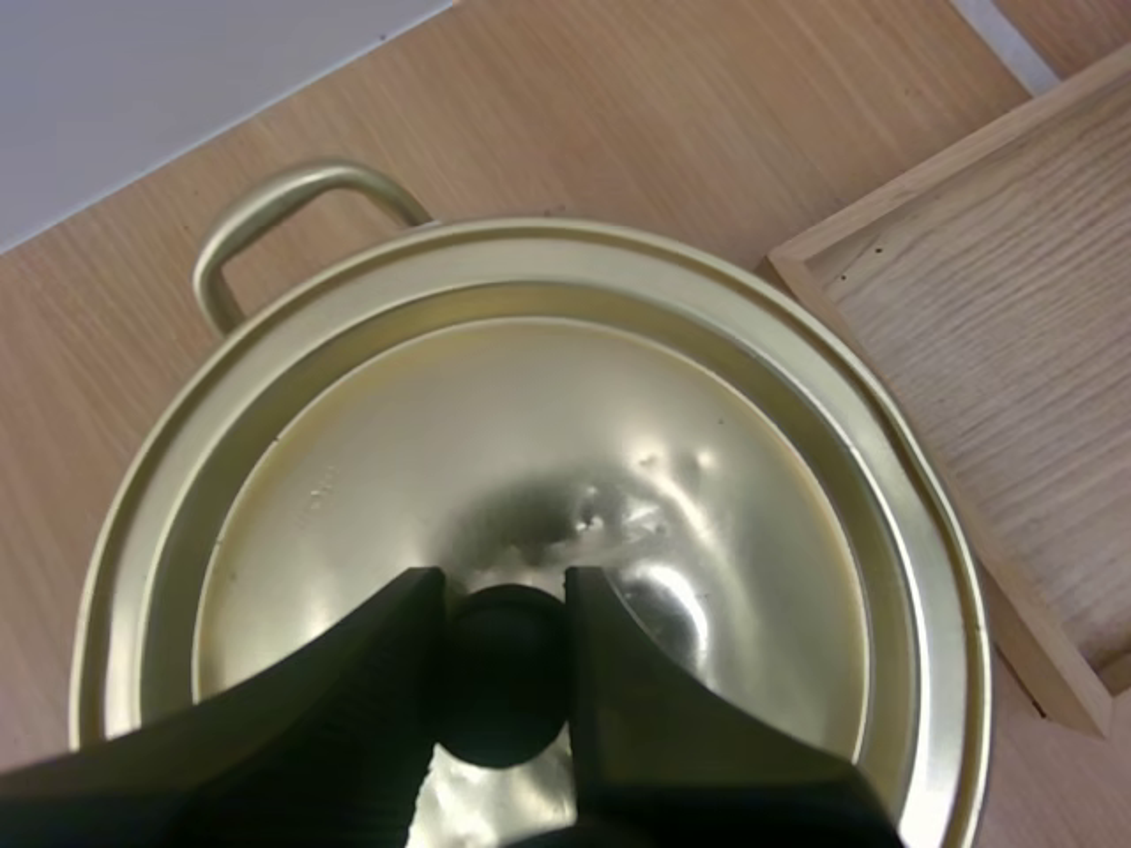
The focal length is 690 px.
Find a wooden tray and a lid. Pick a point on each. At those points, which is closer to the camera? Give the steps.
Wooden tray: at (976, 278), depth ≈ 21.9 cm
Lid: at (497, 401), depth ≈ 14.5 cm
Comparison: 14.5 < 21.9
Closer: lid
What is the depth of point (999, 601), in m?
0.190
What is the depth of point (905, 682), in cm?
13.6
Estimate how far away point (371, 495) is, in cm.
14.4
